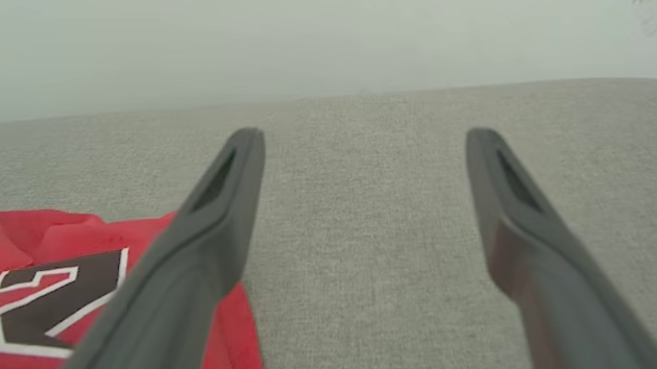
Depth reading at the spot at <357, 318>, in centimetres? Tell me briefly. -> Depth: 26.3 centimeters.
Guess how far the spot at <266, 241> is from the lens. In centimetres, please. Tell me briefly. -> It's roughly 31.1 centimeters from the lens.
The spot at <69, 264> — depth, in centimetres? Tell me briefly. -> I'd estimate 20.7 centimeters.
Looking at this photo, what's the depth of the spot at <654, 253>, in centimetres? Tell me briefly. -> Depth: 27.7 centimeters.
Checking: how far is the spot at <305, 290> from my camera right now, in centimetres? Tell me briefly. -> I'd estimate 27.9 centimeters.
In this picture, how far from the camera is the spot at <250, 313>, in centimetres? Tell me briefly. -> Estimated at 26.9 centimeters.
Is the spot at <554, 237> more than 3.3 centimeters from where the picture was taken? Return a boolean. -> True
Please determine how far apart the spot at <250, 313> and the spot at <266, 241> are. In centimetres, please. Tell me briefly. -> Close to 5.2 centimeters.
